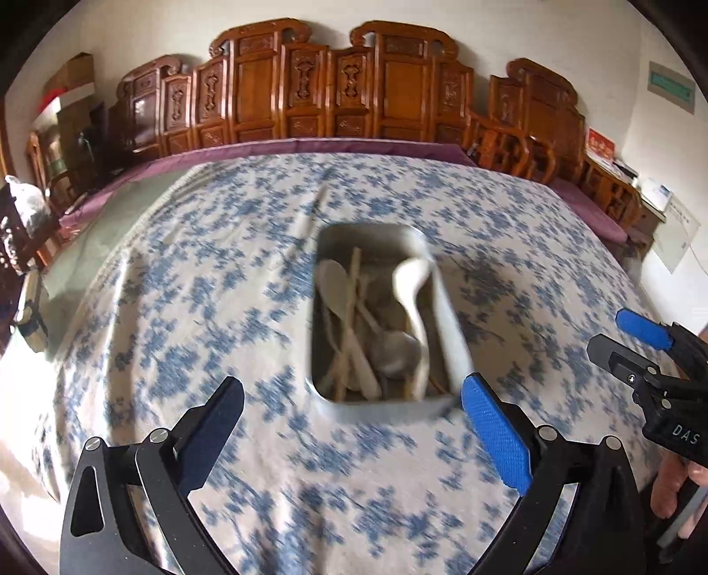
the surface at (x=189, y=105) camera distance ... 946 millimeters
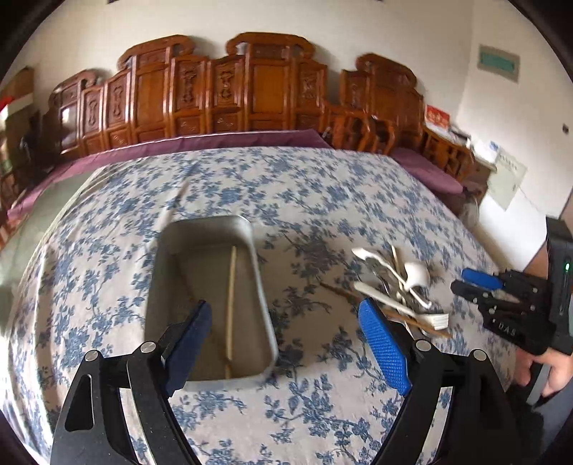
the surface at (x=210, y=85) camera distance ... 955 millimeters
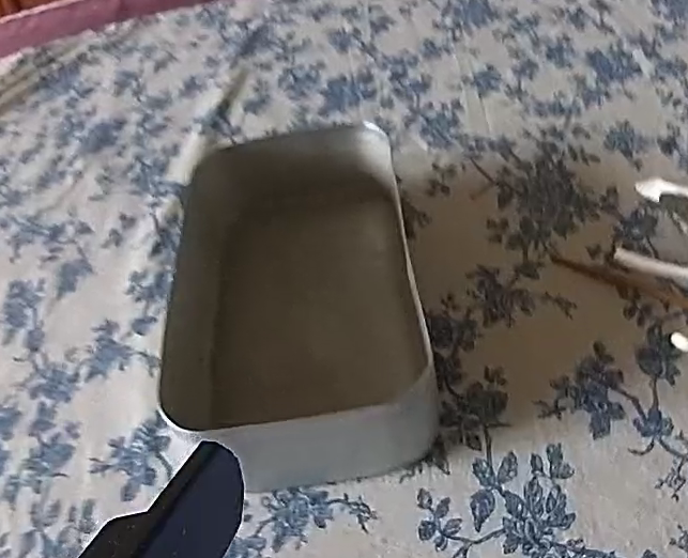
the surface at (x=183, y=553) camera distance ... 99 millimeters
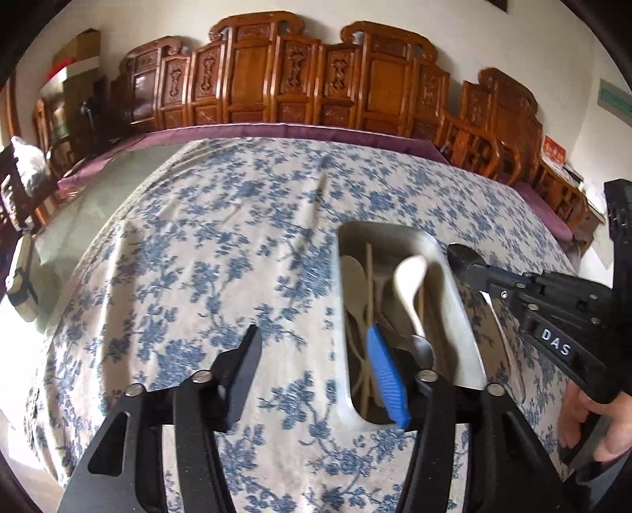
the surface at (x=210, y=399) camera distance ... 70 millimeters
